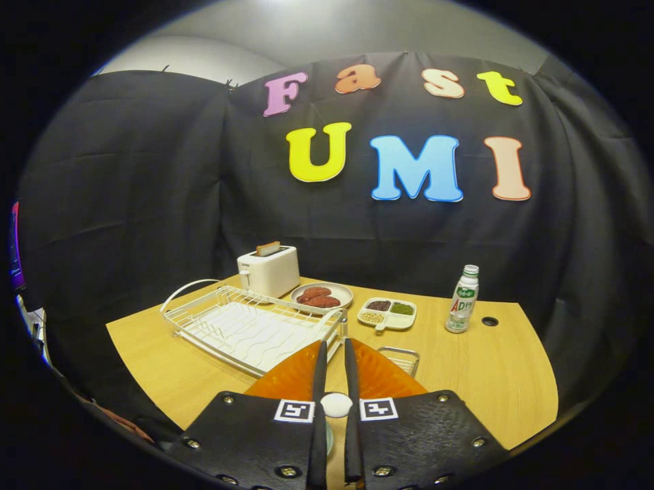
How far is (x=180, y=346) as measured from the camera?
1.329 ft

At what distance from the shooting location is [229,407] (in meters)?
0.055

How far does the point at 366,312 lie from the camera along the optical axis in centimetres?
56.5

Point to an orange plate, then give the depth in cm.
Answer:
[383,378], 8.7 cm

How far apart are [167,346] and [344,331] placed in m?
0.453

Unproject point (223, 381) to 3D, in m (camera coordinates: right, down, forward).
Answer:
(-0.205, 0.294, 0.314)

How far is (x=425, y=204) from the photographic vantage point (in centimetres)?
72.9

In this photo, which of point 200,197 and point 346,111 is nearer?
point 346,111

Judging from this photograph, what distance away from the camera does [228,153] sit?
1012 mm

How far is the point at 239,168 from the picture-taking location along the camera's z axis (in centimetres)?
104.5

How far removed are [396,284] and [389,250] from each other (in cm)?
15.4

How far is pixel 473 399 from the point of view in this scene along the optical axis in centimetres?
21.8

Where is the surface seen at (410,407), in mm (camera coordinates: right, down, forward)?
(30, 69, 56)

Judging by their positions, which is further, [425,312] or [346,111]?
[346,111]

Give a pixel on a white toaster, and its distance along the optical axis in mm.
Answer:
(267, 271), 643 mm

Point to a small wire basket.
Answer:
(402,356)

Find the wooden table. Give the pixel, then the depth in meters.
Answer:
[495, 381], 0.241 meters

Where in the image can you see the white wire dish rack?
[240, 327]

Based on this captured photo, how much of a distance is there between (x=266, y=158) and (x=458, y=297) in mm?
1008

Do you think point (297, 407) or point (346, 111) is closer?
point (297, 407)

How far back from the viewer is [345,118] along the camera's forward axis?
0.787m

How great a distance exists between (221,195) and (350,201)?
2.375 ft

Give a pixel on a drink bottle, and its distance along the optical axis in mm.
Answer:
(462, 299), 413 mm
